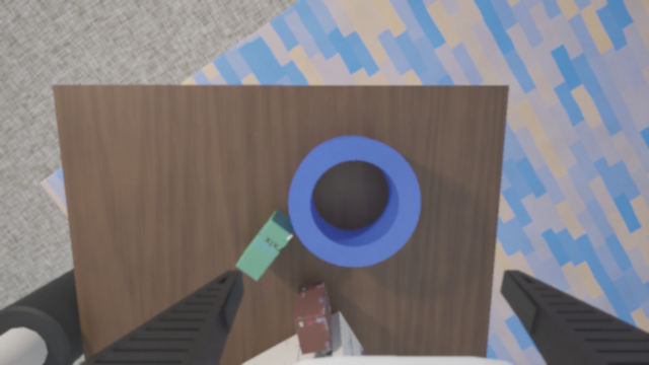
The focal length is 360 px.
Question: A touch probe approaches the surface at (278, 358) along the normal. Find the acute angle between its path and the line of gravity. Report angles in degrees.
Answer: 90 degrees

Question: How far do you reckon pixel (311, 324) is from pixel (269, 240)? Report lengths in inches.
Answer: 3 in

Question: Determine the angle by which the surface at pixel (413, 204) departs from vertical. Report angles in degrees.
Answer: 90 degrees

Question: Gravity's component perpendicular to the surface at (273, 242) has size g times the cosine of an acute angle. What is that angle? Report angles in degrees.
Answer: 0 degrees

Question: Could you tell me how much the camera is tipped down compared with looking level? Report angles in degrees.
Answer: 81 degrees

